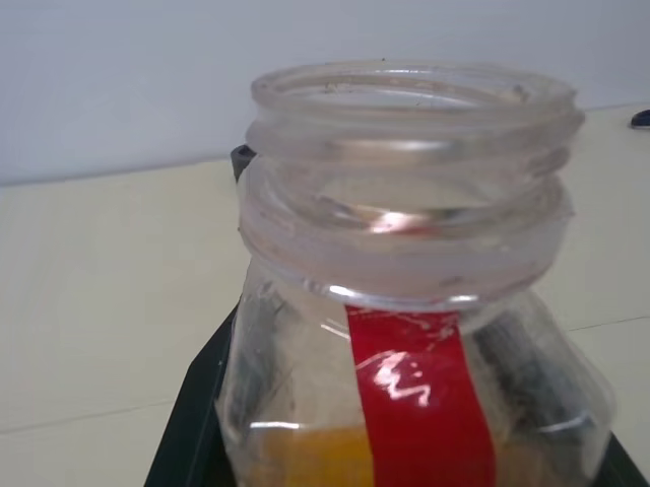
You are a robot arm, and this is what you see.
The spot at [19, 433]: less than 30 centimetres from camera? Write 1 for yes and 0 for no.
1

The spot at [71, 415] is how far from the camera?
around 21.9 centimetres

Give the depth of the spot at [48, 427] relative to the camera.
around 21.4 centimetres

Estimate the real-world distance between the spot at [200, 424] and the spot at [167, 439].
around 0.5 centimetres

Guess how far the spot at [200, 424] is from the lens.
around 6.3 centimetres

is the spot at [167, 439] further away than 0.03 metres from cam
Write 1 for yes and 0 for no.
1

